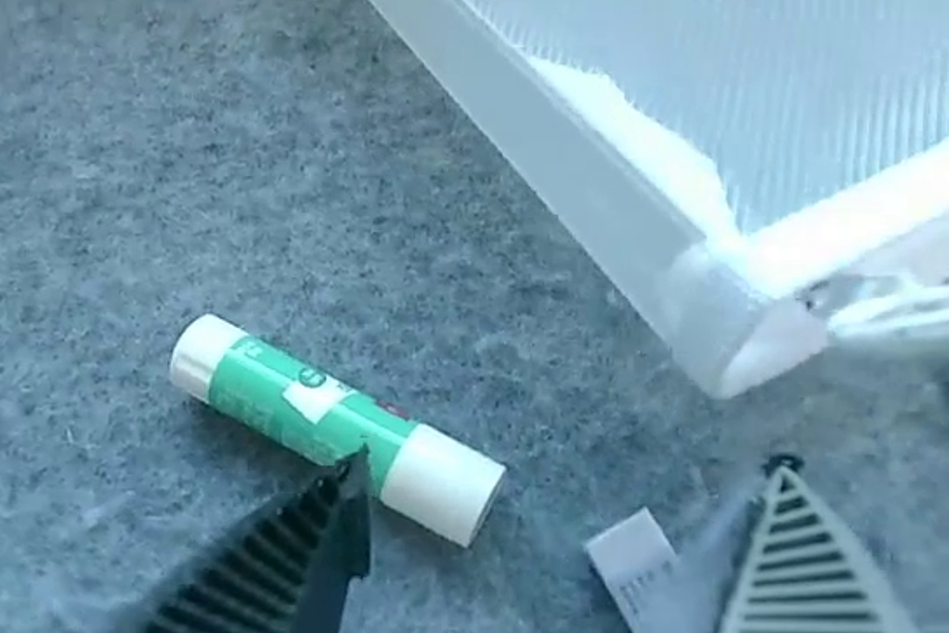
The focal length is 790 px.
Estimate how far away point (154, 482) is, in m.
0.200
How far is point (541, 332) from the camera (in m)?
0.200
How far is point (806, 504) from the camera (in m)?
0.101
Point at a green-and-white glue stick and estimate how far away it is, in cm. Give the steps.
Position in the image: (335, 429)
Endpoints: (177, 345), (487, 509)
Size in pixels = sqrt((487 - 177)^2 + (509 - 345)^2) = 351 px
True size: about 8.5 cm
Distance from the camera = focal length * true size / size in pixels = 790 * 8.5 / 351 = 19.1 cm
